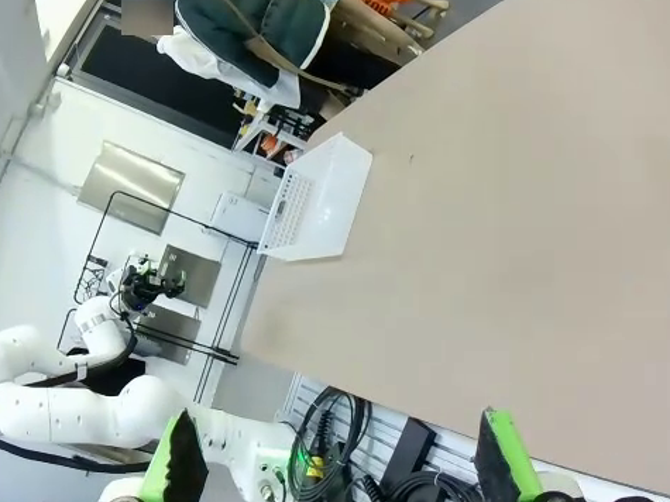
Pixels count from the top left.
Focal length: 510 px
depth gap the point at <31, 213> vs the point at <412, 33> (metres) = 0.65
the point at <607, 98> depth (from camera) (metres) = 0.43
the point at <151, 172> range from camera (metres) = 4.23
